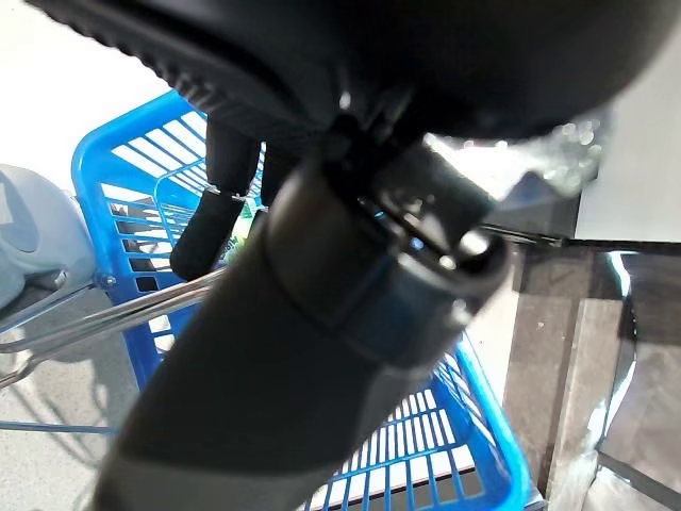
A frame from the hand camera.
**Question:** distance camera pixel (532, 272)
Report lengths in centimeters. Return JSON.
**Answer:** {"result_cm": 74.5}

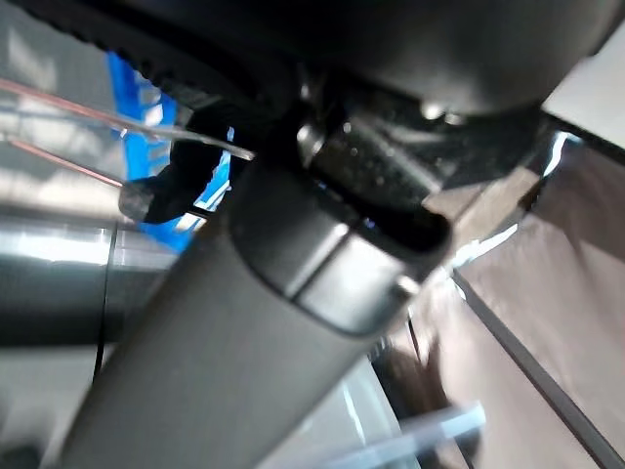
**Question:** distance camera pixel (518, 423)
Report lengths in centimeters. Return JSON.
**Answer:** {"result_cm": 82.5}

